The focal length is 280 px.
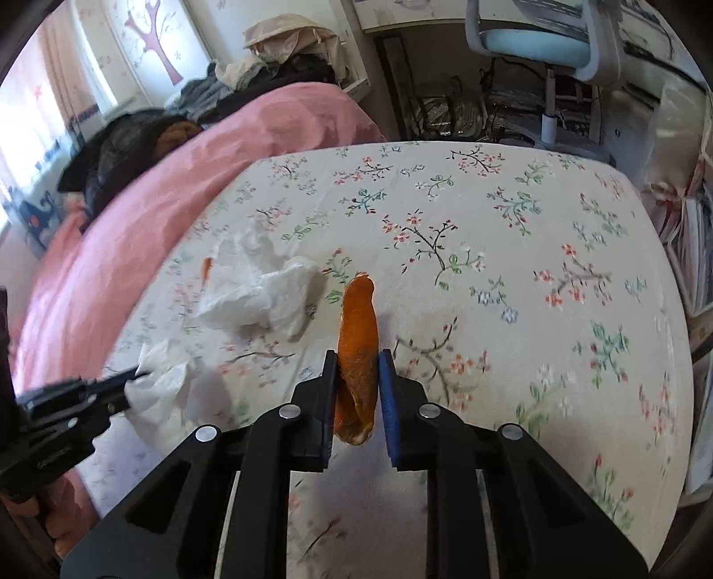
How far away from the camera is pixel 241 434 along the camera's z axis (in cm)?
7.0

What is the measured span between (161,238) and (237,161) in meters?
0.172

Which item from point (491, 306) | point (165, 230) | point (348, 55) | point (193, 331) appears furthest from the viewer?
point (348, 55)

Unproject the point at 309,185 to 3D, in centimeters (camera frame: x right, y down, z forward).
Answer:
(-4.7, -11.0, 27.3)

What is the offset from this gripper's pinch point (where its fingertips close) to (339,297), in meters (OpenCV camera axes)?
(-0.011, -0.031, 0.047)

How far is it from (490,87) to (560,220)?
4.054ft

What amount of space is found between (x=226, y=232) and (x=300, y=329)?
0.169 meters

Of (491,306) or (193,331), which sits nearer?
(491,306)

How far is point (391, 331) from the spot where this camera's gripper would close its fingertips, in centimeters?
3.2

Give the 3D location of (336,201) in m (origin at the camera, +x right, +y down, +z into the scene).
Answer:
(-0.017, -0.080, 0.241)

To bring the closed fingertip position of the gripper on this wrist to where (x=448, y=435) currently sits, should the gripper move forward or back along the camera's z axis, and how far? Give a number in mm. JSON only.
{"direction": "back", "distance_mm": 65}

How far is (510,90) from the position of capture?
84.9 cm

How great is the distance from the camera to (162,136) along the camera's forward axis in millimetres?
608

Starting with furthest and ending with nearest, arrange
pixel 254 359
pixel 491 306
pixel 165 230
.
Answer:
pixel 165 230
pixel 254 359
pixel 491 306

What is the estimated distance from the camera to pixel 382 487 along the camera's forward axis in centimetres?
10.3

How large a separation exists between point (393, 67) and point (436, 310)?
3.892 feet

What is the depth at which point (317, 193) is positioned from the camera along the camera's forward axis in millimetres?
259

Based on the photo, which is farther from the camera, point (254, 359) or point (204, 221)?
point (204, 221)

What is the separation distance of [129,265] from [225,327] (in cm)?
23.5

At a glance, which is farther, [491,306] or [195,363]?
[195,363]

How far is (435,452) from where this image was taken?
6.1cm

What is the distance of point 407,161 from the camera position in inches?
9.84

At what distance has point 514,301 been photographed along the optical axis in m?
0.138

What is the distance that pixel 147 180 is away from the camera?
41.6 centimetres

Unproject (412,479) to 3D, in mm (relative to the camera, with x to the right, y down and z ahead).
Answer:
(26, 87, 102)

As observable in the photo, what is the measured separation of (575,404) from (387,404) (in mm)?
100

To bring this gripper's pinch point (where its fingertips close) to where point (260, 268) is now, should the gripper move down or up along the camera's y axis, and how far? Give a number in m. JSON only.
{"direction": "up", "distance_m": 0.049}
